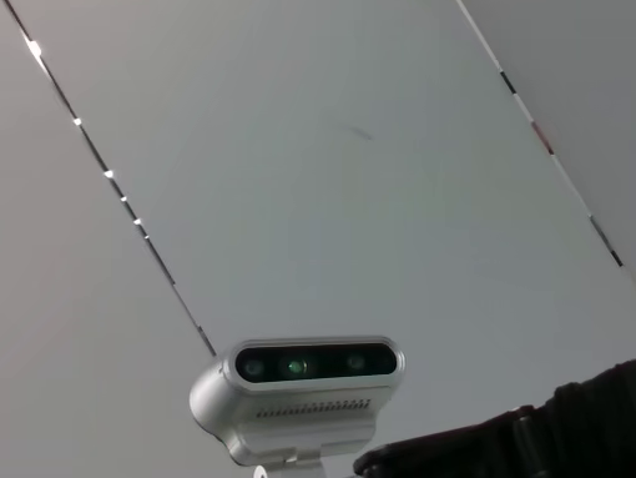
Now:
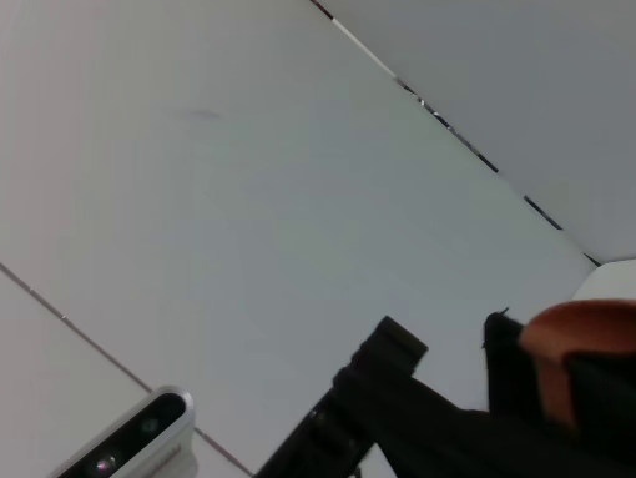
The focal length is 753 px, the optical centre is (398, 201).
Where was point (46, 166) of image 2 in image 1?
[204, 137]
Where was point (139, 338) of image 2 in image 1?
[233, 325]
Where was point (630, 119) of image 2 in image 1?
out of view
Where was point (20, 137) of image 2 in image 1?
[190, 104]
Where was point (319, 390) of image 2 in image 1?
[385, 435]
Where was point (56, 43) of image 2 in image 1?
[250, 28]
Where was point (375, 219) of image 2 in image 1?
[491, 282]
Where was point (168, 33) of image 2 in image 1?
[352, 47]
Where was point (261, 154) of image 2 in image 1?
[400, 185]
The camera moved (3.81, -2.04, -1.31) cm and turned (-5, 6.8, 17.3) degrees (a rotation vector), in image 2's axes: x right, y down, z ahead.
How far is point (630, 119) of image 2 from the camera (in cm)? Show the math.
In image 1: out of view, so can't triangulate
Depth: about 60.9 cm
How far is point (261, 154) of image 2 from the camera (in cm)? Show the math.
In image 1: (400, 185)
Lens distortion: small
Without the rotation = (400, 185) rotated by (5, -6.8, -17.3) degrees = (296, 133)
Shift in x = 296 - 261 = 35 px
Pixels from centre = 296 - 398 = -102 px
Depth = (focal length * move right - pixels from centre * move ahead) / shift = (753 * 3.81 - (-102) * (-1.31)) / 35 = (2868.93 - 133.62) / 35 = 2735.31 / 35 = 78.2 cm
